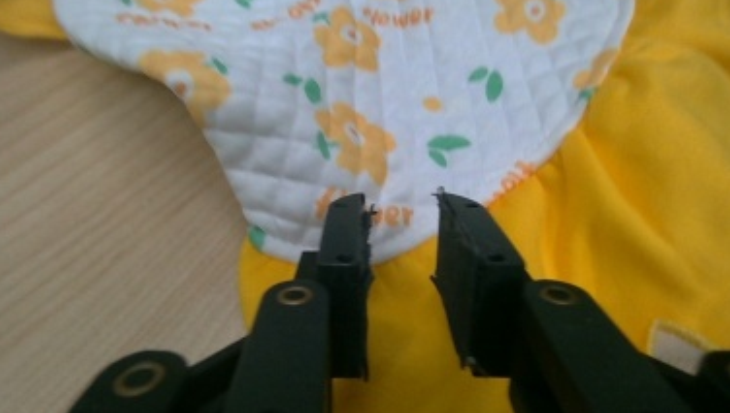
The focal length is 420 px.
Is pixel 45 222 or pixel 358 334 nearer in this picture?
pixel 358 334

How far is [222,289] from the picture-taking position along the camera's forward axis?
0.411ft

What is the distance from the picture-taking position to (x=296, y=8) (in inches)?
6.20

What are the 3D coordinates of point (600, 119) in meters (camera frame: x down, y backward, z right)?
(-0.028, -0.136, 0.076)

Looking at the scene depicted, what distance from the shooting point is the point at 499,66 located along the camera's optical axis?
15.4 centimetres

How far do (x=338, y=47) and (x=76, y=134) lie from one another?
0.099 metres

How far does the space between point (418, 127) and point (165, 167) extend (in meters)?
0.087

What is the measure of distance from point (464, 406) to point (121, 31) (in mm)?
151

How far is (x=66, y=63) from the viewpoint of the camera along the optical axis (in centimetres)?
16.3

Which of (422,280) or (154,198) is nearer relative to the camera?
(422,280)

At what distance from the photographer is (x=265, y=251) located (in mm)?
114

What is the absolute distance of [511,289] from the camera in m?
0.074

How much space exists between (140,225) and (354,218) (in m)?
0.083

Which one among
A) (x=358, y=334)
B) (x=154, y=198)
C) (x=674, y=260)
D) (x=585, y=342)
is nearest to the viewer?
(x=585, y=342)

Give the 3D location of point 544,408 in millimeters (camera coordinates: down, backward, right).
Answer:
(32, -66, 28)

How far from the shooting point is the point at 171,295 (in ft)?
0.407

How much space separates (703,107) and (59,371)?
0.205 m

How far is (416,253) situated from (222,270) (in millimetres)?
59

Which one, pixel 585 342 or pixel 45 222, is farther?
pixel 45 222

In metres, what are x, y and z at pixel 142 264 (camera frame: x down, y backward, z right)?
(0.018, -0.128, -0.068)

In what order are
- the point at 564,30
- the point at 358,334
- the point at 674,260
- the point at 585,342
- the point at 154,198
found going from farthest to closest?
the point at 564,30
the point at 154,198
the point at 674,260
the point at 358,334
the point at 585,342

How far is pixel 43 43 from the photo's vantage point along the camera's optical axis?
0.168 meters

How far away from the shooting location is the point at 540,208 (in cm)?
13.1
